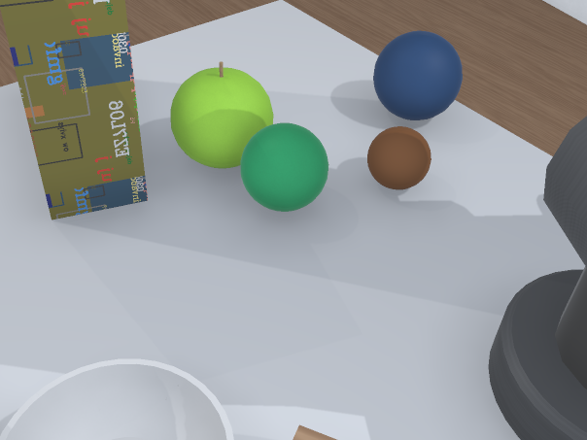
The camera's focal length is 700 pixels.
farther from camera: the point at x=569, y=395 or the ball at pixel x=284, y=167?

the ball at pixel x=284, y=167

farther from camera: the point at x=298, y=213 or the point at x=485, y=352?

the point at x=298, y=213

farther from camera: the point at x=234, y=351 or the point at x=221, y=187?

the point at x=221, y=187

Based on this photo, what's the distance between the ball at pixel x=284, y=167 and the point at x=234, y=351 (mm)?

My estimate is 115 millimeters.

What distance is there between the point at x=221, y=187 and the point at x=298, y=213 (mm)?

Looks like 58 millimeters.

